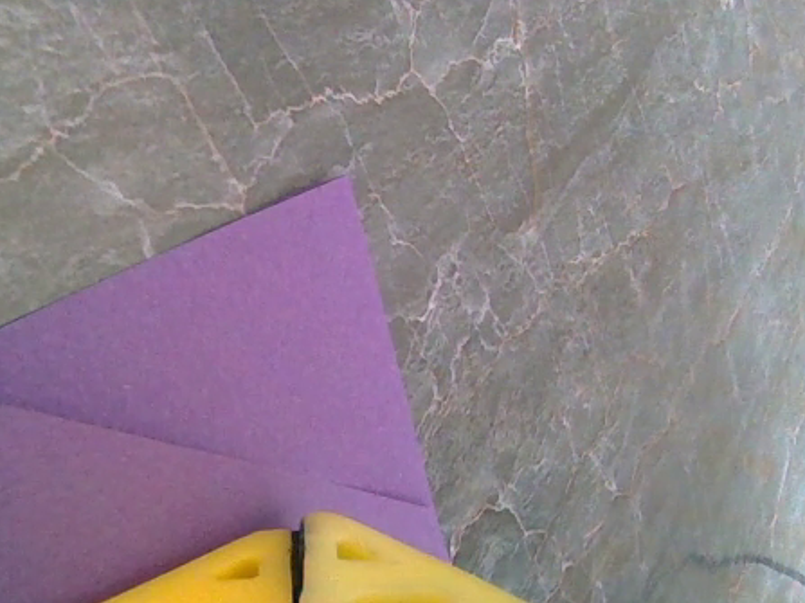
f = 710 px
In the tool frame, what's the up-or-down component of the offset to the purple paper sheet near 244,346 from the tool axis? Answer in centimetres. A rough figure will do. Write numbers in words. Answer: Up three centimetres.
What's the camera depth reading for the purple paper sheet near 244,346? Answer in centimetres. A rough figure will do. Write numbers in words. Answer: Nine centimetres.
